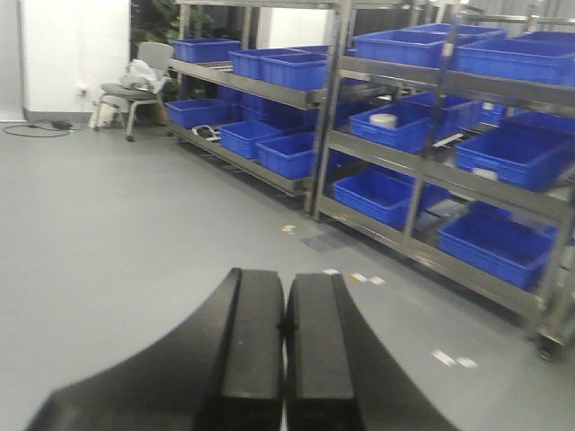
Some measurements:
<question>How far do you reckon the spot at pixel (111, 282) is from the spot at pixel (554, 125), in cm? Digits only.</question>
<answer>201.8</answer>
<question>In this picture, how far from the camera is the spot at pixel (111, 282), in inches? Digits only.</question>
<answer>71.3</answer>
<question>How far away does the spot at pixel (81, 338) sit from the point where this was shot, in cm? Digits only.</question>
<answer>148.5</answer>
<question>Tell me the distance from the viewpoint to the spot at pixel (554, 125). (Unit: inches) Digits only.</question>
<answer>79.3</answer>
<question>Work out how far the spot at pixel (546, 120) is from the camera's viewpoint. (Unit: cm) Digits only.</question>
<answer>202.3</answer>
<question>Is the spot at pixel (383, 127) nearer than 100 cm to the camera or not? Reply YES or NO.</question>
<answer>NO</answer>
